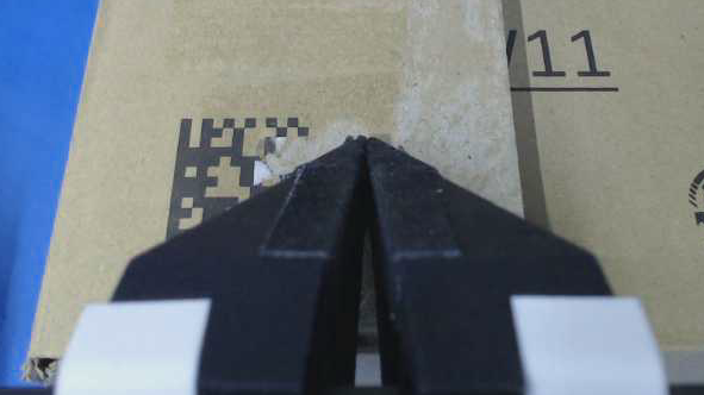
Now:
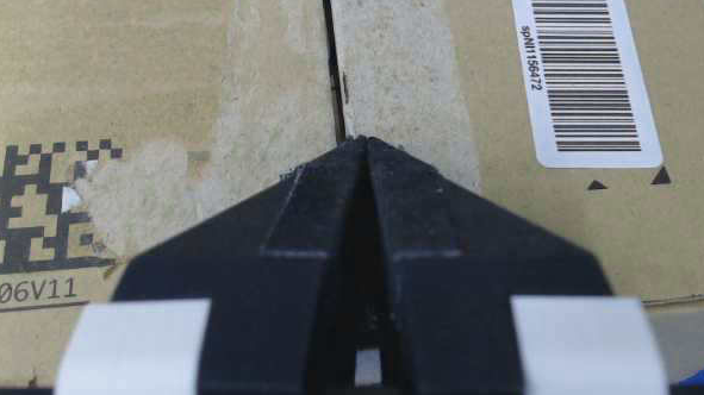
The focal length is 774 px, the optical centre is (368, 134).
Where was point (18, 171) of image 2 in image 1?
[213, 143]
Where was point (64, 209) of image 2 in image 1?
[256, 182]
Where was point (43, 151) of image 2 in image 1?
[236, 126]
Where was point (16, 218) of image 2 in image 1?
[212, 187]
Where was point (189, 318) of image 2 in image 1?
on the gripper
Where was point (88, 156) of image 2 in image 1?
[277, 133]
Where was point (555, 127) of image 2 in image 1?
moved
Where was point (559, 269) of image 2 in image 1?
on the gripper
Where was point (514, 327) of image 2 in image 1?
on the gripper
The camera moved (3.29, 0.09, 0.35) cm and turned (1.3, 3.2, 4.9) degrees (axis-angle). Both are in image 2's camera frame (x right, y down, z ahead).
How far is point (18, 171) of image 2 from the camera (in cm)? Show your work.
Match in image 1: (213, 143)
Lens distortion: small
Corrected for the turn = (213, 143) rotated by (-1.3, -3.2, -4.9) degrees = (170, 176)
Parallax in x = 170 - 18 = 152 px
Pixels from centre = 170 - 368 = -198 px
Depth = (focal length × move right - pixels from centre × move ahead) / parallax = (774 × 3.29 - (-198) × 0.35) / 152 = (2546.46 - (-69.3)) / 152 = 2615.76 / 152 = 17.2 cm
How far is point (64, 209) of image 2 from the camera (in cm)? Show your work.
Match in image 1: (256, 182)
Lens distortion: small
Corrected for the turn = (256, 182) rotated by (-1.3, -3.2, -4.9) degrees = (217, 212)
Parallax in x = 217 - 64 = 153 px
Pixels from centre = 217 - 368 = -151 px
Depth = (focal length × move right - pixels from centre × move ahead) / parallax = (774 × 3.29 - (-151) × 0.35) / 153 = (2546.46 - (-52.85)) / 153 = 2599.31 / 153 = 17.0 cm
